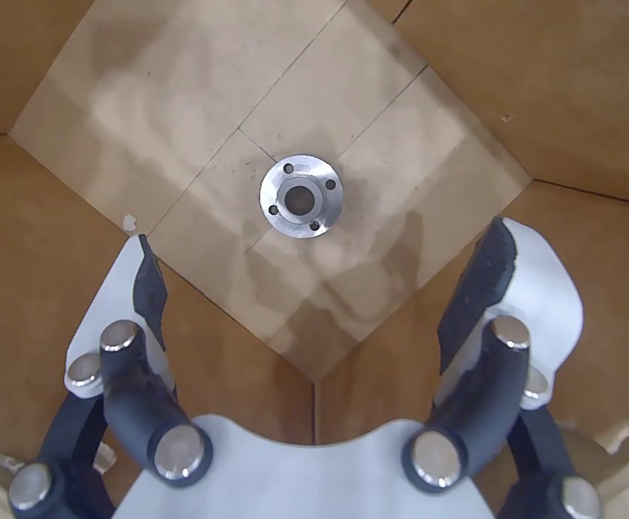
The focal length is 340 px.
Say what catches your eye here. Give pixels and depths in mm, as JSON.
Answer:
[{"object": "box floor", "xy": [159, 96], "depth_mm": 206}, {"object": "round metal flange", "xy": [300, 199], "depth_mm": 213}]

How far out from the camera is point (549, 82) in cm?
12.5

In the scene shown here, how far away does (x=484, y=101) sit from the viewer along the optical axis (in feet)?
0.60

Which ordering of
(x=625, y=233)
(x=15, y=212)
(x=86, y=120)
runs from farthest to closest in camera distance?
1. (x=86, y=120)
2. (x=15, y=212)
3. (x=625, y=233)

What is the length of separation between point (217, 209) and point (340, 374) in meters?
0.15

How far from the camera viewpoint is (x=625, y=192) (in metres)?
0.15

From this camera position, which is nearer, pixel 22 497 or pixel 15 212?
pixel 22 497

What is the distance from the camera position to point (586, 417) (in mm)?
117

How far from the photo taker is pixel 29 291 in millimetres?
155

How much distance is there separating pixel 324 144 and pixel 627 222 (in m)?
0.17

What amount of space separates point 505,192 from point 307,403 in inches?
8.16

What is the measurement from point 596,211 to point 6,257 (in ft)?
0.96

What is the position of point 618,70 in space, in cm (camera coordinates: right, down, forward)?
(9.6, -5.9, 9.5)

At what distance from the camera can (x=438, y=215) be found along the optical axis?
0.772 feet

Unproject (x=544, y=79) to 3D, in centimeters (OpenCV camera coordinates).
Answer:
(9.3, -7.3, 12.7)

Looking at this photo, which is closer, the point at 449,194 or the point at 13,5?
the point at 13,5

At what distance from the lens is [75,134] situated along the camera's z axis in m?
0.21

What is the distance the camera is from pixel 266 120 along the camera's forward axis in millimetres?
213
